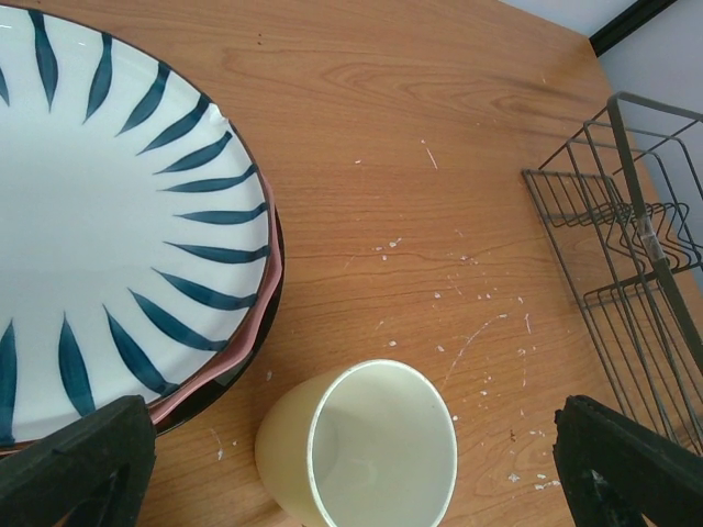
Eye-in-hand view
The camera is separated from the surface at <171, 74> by 236 millimeters.
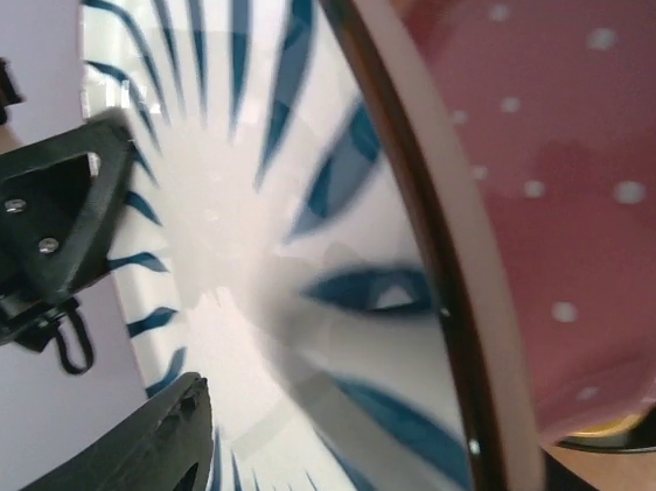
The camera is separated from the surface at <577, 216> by 150 millimeters.
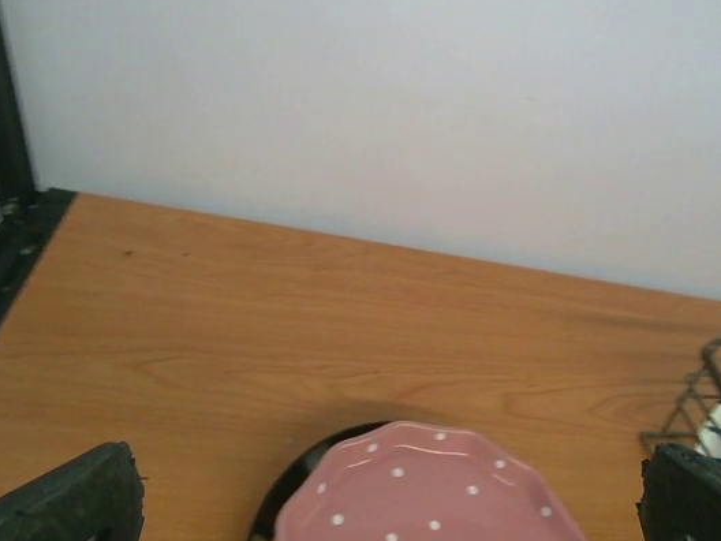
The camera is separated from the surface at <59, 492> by 75 millimeters.
